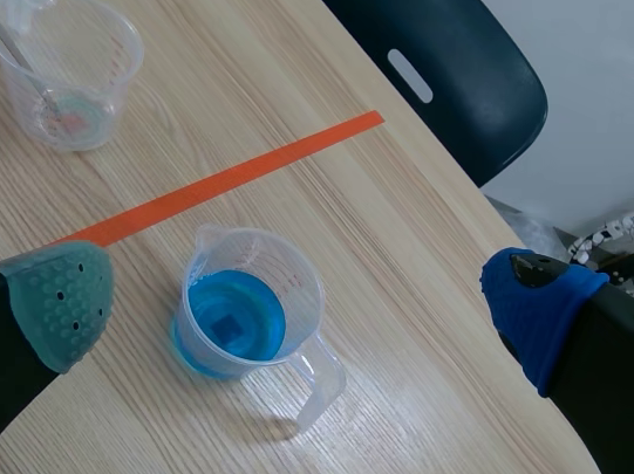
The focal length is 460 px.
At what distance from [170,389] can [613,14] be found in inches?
52.40

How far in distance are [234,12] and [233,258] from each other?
1.165ft

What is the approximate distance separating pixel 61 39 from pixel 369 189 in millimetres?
314

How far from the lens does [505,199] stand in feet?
5.587

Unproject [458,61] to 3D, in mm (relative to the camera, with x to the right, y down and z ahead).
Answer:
(219, -271, 702)

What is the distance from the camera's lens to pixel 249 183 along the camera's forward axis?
0.445 meters

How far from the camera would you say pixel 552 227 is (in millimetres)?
1811

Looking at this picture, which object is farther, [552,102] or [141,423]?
[552,102]

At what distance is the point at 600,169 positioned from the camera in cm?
150.6

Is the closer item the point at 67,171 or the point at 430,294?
the point at 67,171

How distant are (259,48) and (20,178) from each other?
0.298m

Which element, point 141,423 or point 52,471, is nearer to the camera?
point 52,471

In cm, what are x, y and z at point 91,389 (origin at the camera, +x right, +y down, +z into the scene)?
(-15.0, 10.2, 30.9)

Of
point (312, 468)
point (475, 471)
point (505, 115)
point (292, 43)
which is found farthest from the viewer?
point (505, 115)

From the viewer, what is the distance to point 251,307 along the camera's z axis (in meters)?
0.356

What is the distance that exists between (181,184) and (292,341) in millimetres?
180

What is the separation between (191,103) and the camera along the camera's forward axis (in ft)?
1.505

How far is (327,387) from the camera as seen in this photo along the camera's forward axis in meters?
0.339

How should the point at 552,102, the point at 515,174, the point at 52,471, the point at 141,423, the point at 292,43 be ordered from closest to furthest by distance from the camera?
1. the point at 52,471
2. the point at 141,423
3. the point at 292,43
4. the point at 552,102
5. the point at 515,174

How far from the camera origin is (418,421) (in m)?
0.405

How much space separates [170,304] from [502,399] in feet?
1.116

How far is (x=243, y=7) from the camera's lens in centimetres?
56.1

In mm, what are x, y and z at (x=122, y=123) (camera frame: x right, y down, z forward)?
(-171, -100, 415)
